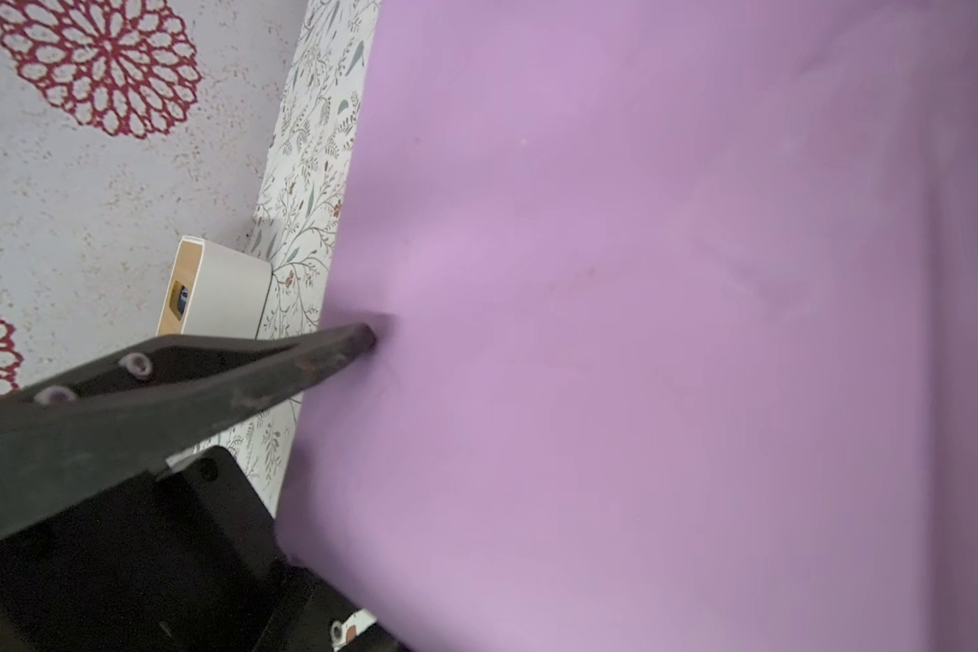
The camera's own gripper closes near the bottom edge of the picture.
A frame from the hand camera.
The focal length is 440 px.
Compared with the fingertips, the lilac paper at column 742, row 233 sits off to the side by 24mm right.
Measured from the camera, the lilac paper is 41mm away.
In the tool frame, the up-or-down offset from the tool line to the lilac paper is 80mm up.
